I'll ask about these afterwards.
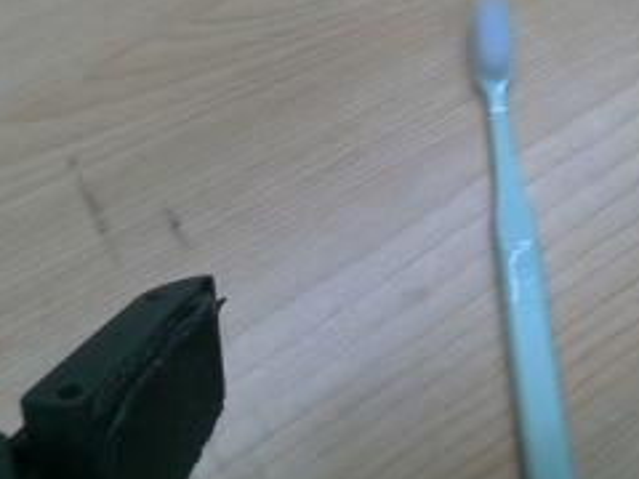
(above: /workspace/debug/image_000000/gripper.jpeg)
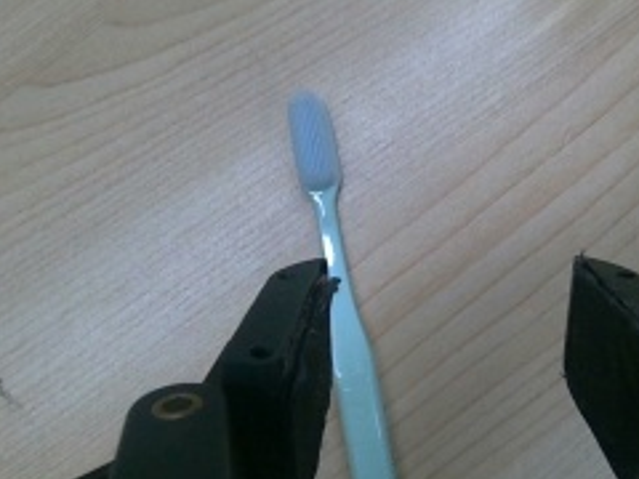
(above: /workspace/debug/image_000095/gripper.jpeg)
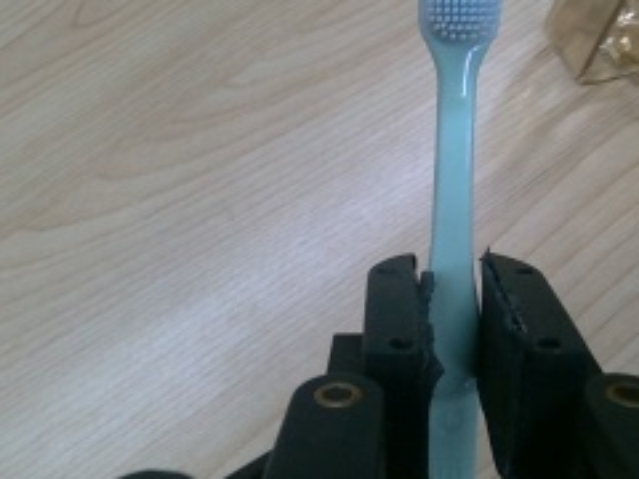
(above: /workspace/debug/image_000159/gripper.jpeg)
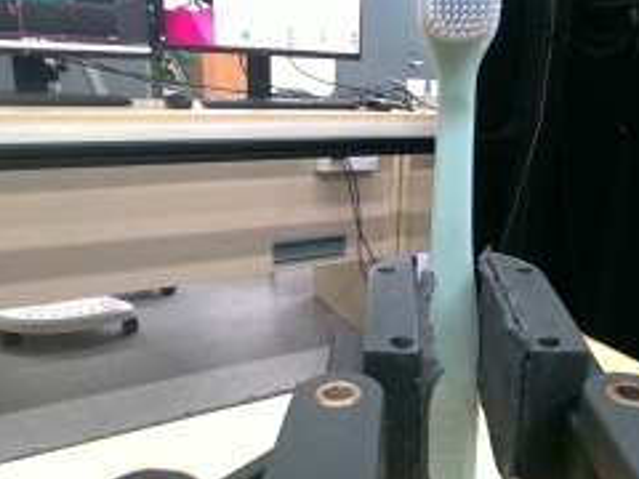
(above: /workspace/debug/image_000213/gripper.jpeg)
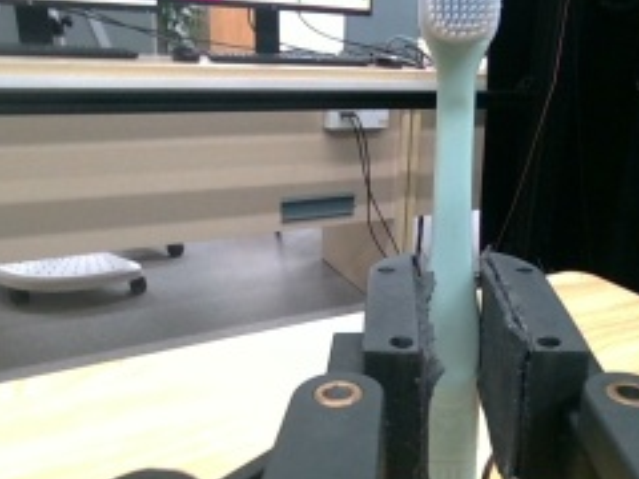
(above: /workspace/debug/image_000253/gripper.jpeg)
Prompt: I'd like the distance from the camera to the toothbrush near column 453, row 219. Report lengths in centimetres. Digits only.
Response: 10.8

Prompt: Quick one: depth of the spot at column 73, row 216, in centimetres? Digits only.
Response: 140.2

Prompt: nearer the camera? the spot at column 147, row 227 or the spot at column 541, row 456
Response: spot at column 541, row 456

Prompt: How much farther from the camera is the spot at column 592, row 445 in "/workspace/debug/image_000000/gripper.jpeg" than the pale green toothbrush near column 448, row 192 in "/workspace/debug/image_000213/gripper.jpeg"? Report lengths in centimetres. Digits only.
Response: 4.7

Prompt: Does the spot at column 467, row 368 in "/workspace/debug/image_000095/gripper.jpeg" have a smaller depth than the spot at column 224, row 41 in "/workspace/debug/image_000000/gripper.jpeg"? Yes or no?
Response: Yes.

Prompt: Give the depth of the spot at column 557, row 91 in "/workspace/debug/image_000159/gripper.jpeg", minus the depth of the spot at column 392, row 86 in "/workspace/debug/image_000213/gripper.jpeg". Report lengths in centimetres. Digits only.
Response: -174.4

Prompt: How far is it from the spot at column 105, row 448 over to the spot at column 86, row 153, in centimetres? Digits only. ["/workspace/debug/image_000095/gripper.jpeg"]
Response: 8.9

